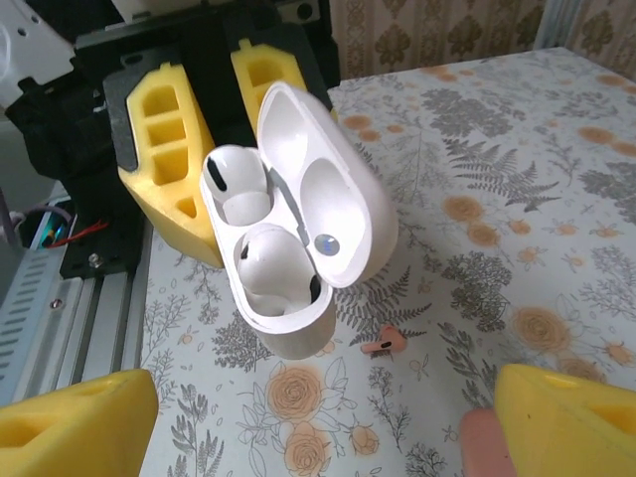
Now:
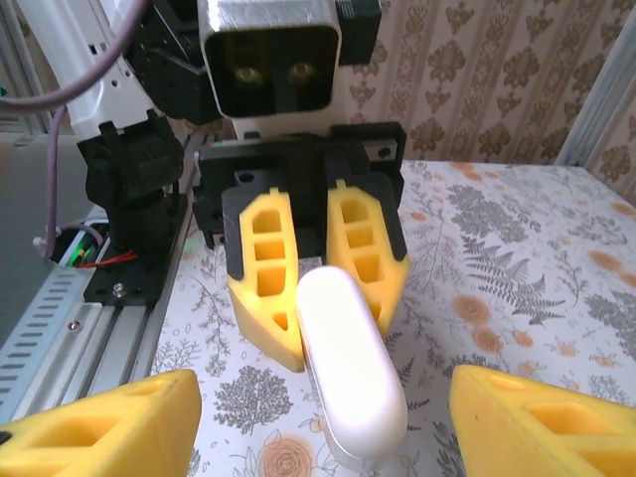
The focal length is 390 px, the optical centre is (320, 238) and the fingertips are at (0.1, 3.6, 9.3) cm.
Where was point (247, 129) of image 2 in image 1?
[135, 10]
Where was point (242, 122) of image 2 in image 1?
[128, 4]
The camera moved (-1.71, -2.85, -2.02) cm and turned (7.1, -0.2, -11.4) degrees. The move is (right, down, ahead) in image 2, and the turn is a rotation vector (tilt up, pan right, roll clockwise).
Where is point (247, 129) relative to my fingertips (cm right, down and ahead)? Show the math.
Same point in image 1: (135, 10)
Lens distortion: small
Without the rotation = (135, 10) rotated by (-7.1, 0.2, 11.4) degrees = (190, 42)
Shift in y = 42 − 129 = -87 px
Pixels from centre = 42 − 238 = -196 px
Depth = (focal length × move down − pixels from centre × move ahead) / shift = (390 × (-2.85) − (-196) × (-2.02)) / (-87) = (-1111.5 − 395.92) / (-87) = -1507.42 / (-87) = 17.3 cm
Right of the camera = (x − centre x) × depth / focal length = (247 − 320) × 17.3 / 390 = -3.2 cm
Down from the camera = (y − centre y) × depth / focal length = (129 − 238) × 17.3 / 390 = -4.8 cm
Offset = (right, down, depth) − fingertips = (-3.2, -4.8, 17.3) − (0.1, 3.6, 9.3) = (-3.3, -8.4, 8.0) cm
Is that point where the fingertips would close? no
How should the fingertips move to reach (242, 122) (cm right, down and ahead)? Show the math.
Same point in image 1: (128, 4)
Lens distortion: small
Without the rotation = (128, 4) rotated by (-7.1, 0.2, 11.4) degrees = (184, 36)
Shift in y = 36 − 122 = -86 px
Pixels from centre = 36 − 238 = -202 px
Depth = (focal length × move down − pixels from centre × move ahead) / shift = (390 × (-2.85) − (-202) × (-2.02)) / (-86) = (-1111.5 − 408.04) / (-86) = -1519.54 / (-86) = 17.7 cm
Right of the camera = (x − centre x) × depth / focal length = (242 − 320) × 17.7 / 390 = -3.5 cm
Down from the camera = (y − centre y) × depth / focal length = (122 − 238) × 17.7 / 390 = -5.3 cm
Offset = (right, down, depth) − fingertips = (-3.5, -5.3, 17.7) − (0.1, 3.6, 9.3) = (-3.6, -8.9, 8.4) cm
Is that point where the fingertips would close? no
